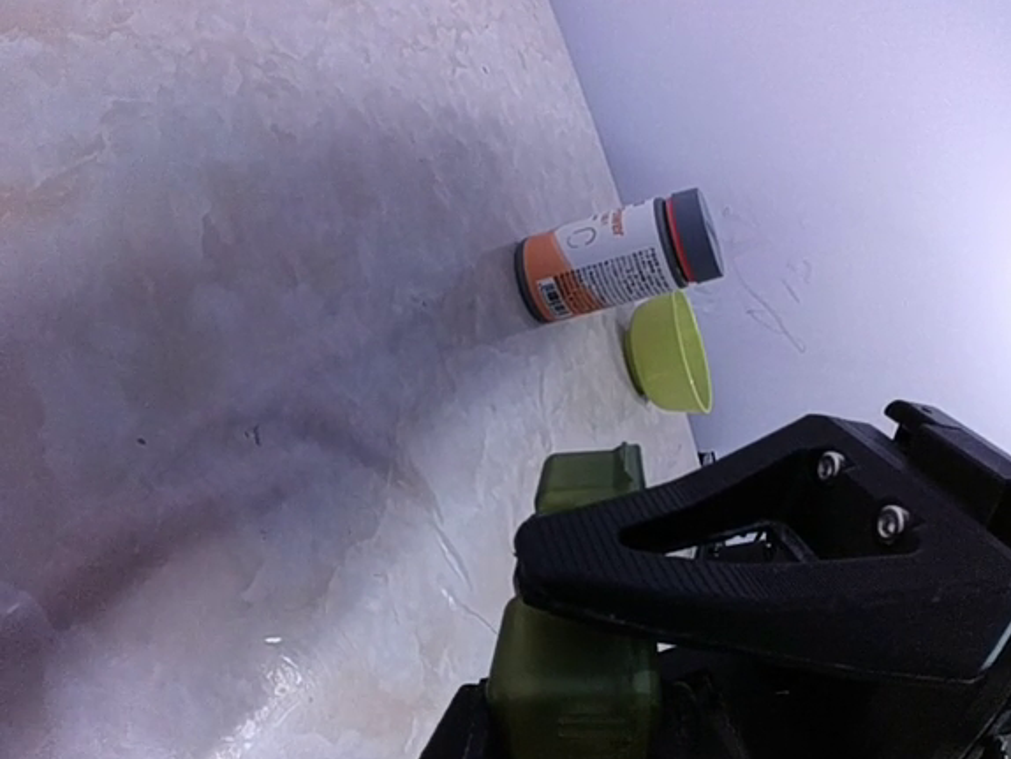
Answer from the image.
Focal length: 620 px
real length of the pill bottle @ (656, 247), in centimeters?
11.0 centimeters
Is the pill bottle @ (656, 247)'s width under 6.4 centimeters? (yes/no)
yes
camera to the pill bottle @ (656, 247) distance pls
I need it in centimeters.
31.0 centimeters
